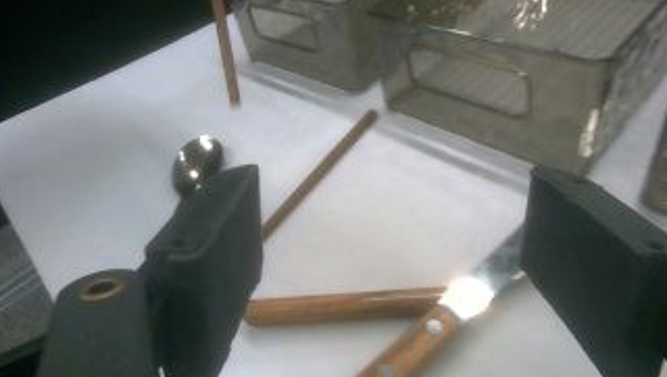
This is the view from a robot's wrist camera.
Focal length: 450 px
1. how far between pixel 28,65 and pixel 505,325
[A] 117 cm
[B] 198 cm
A
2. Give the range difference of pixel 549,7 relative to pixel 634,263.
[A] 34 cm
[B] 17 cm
A
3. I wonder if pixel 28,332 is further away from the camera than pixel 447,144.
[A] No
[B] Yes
B
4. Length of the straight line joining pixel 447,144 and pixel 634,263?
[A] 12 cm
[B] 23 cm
B
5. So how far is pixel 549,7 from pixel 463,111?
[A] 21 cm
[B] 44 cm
A
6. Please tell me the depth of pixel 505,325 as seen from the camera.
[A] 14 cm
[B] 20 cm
B
